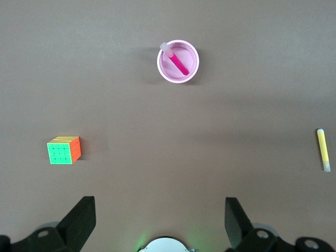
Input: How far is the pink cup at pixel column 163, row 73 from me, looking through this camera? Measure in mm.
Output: Roughly 494 millimeters.
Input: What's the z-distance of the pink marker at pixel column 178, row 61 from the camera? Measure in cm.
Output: Around 50.4 centimeters.
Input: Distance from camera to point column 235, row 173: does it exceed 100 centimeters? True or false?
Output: false
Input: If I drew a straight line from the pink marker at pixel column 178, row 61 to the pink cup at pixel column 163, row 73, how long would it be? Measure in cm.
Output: Roughly 4.4 centimeters.
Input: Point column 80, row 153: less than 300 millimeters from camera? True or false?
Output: false
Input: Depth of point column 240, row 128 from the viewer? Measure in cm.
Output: 59.7 centimeters from the camera.
